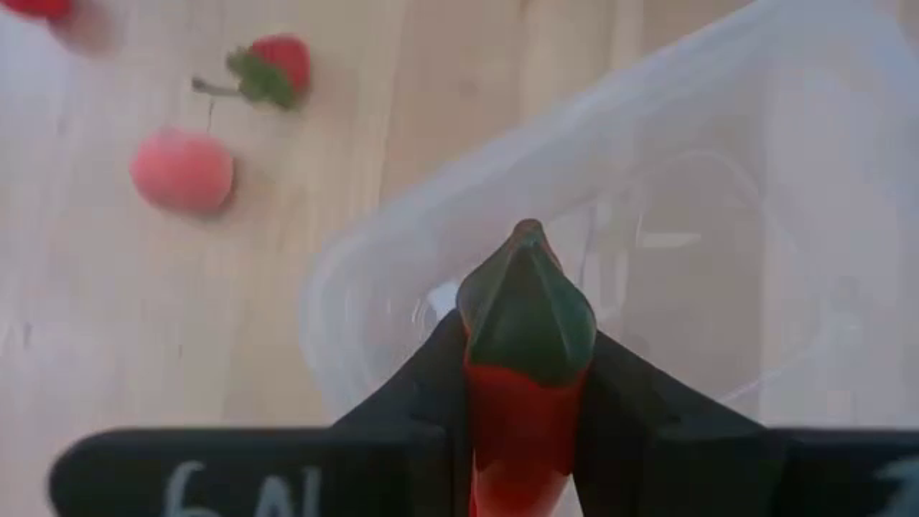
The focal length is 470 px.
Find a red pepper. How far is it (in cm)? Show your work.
Position in the image: (523, 352)
Edges: (466, 373), (589, 364)
Span in the image = sqrt((589 - 466)^2 + (373 - 364)^2) = 123 px
Real span: about 2.0 cm
Distance = focal length * real span / span in the image = 470 * 2.0 / 123 = 7.6 cm
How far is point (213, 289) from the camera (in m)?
0.18
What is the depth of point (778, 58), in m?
0.17
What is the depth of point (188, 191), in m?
0.17
